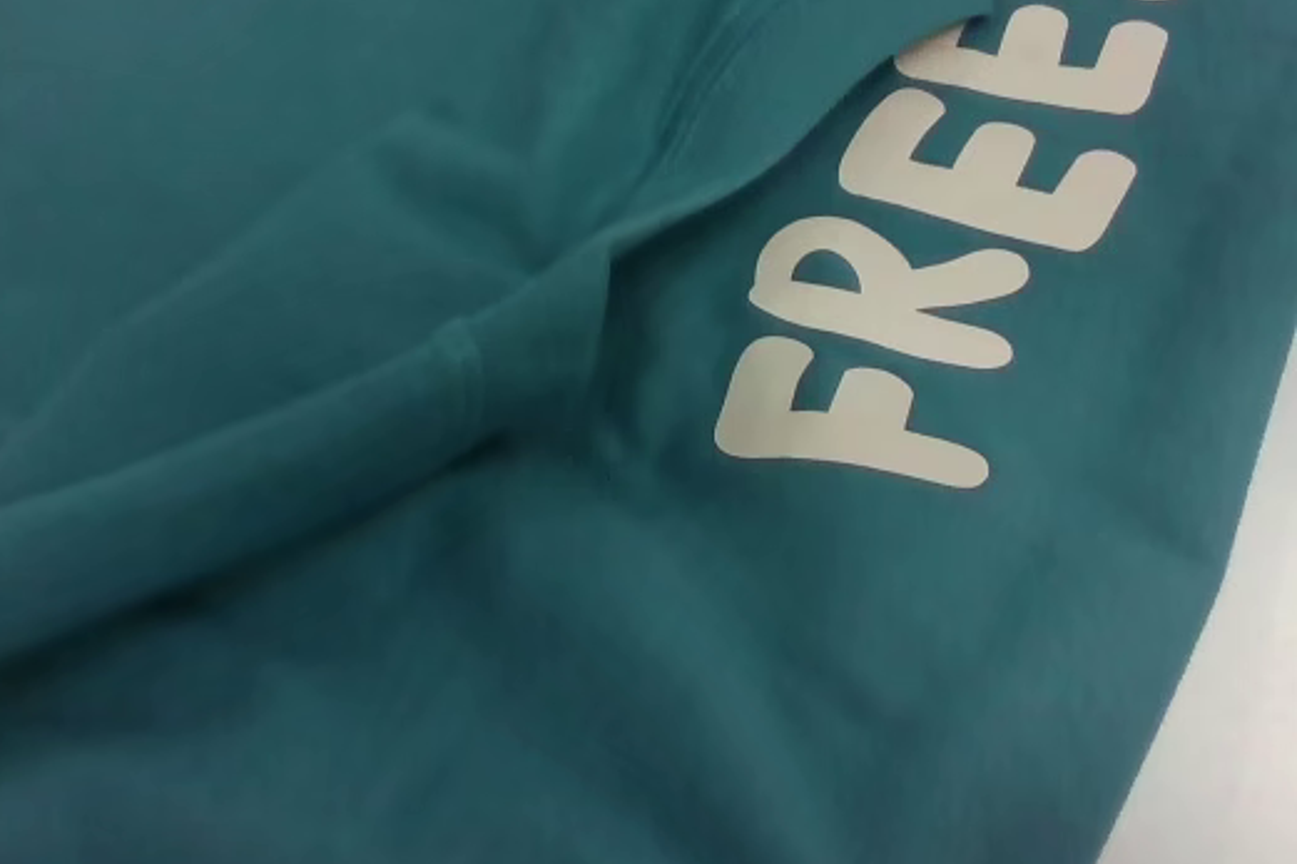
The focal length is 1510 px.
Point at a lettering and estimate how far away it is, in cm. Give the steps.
Pixel: (949, 197)
Edge pixels: (858, 132), (1112, 214)
Apparent span = √((1112 − 858)² + (214 − 132)²) = 267 px
Physical span ≈ 5.1 cm
Distance = focal length × physical span ÷ apparent span = 1510 × 5.1 ÷ 267 = 28.8 cm
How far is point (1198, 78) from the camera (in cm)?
31.1
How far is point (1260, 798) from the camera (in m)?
0.223
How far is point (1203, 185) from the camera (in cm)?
29.2
